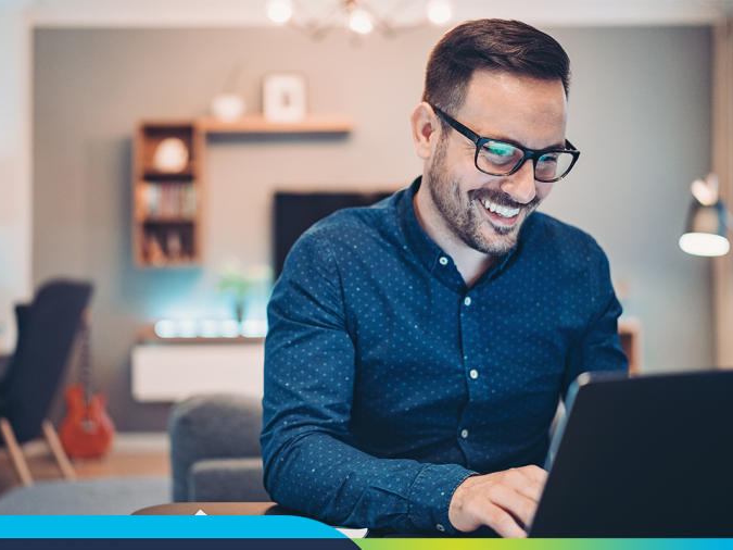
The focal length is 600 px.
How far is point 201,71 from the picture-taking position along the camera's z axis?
4.08m

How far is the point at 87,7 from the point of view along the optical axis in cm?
401

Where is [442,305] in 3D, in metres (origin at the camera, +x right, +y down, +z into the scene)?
(0.13, 0.05, 1.00)

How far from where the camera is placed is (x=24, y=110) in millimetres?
3988

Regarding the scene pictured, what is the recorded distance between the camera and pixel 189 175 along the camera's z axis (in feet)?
12.8

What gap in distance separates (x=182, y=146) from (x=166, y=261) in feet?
2.52

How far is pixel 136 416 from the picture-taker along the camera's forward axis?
403cm

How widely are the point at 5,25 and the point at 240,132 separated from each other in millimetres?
1692

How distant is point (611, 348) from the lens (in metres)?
1.06

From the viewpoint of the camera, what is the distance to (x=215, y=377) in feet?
12.3

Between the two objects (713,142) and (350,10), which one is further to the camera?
(713,142)

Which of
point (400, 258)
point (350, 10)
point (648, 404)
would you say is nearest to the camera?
point (648, 404)

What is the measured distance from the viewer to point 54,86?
406 cm

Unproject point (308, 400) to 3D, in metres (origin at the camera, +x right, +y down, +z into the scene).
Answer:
(-0.08, 0.18, 0.85)

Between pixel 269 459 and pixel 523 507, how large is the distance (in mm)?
373

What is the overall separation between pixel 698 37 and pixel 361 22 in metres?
2.80

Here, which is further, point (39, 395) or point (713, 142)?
point (713, 142)

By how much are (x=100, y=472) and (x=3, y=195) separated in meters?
1.94

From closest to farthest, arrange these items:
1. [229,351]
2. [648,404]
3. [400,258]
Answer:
1. [648,404]
2. [400,258]
3. [229,351]

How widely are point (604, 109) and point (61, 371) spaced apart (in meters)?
3.69

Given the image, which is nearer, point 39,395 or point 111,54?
point 39,395

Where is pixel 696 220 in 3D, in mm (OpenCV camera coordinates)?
(1664, -276, 3090)

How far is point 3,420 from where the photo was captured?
2.57m
